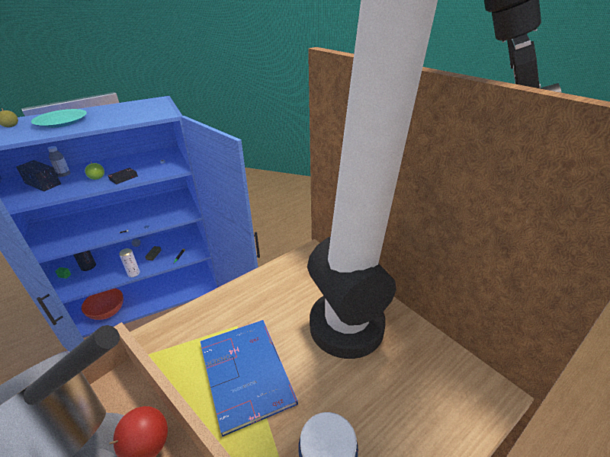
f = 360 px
From the viewpoint of this photo, the book located at (245, 377) is 59.5 cm away.
The depth of the spot at (255, 360) is 62.1 cm.
The Euclidean distance from the spot at (290, 50) to the book located at (245, 377) measures 236.4 cm.
Looking through the camera, the spot at (254, 202) is about 265.9 cm away.
The spot at (321, 307) appears at a camera distance of 68.5 cm.
The spot at (86, 397) has a depth from the camera of 45.8 cm.
